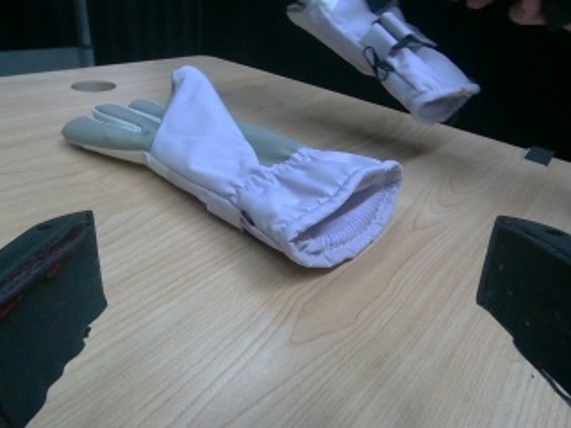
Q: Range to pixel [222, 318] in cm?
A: 16.7 centimeters
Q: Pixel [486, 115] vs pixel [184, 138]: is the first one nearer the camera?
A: No
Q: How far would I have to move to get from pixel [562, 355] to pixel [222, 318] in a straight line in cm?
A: 12.2 centimeters
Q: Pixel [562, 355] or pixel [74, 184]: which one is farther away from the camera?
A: Pixel [74, 184]
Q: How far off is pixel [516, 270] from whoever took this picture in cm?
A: 8.6 centimeters
